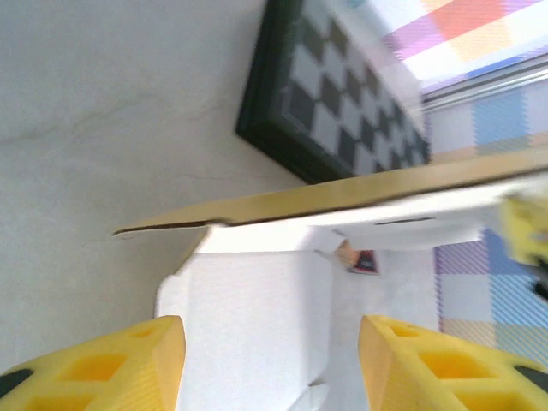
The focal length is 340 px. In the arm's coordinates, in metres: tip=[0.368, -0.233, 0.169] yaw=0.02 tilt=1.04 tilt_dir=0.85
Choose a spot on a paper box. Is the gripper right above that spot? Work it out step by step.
Paper box: at (271, 308)
Going straight down, the gripper lands at: (74, 310)
Offset right in the image ≈ 0.160 m
Offset up in the image ≈ -0.006 m
Image right, in the arm's axes = (cos(yaw), sin(yaw)) = (cos(0.02), sin(0.02)) = (1.000, 0.020)
Image up, in the arm's axes = (-sin(yaw), cos(yaw)) = (-0.020, 1.000)
Move = offset right × image right + offset up × image up = 0.160 × (1.000, 0.020) + (-0.006) × (-0.020, 1.000) = (0.160, -0.003) m
Goal = tip + move = (0.368, -0.233) + (0.160, -0.003) = (0.528, -0.236) m
Distance to move = √(0.160² + (-0.003)²) = 0.160 m
Lined up (within 0.02 m)? 0.160 ≥ 0.02, so no
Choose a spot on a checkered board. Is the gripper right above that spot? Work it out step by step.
Checkered board: at (334, 104)
Going straight down, the gripper lands at: (74, 310)
Offset right in the image ≈ 0.205 m
Offset up in the image ≈ 0.194 m
Image right, in the arm's axes = (cos(yaw), sin(yaw)) = (cos(0.02), sin(0.02)) = (1.000, 0.020)
Image up, in the arm's axes = (-sin(yaw), cos(yaw)) = (-0.020, 1.000)
Move = offset right × image right + offset up × image up = 0.205 × (1.000, 0.020) + 0.194 × (-0.020, 1.000) = (0.201, 0.198) m
Goal = tip + move = (0.368, -0.233) + (0.201, 0.198) = (0.569, -0.035) m
Distance to move = √(0.201² + 0.198²) = 0.282 m
Lined up (within 0.02 m)? 0.282 ≥ 0.02, so no
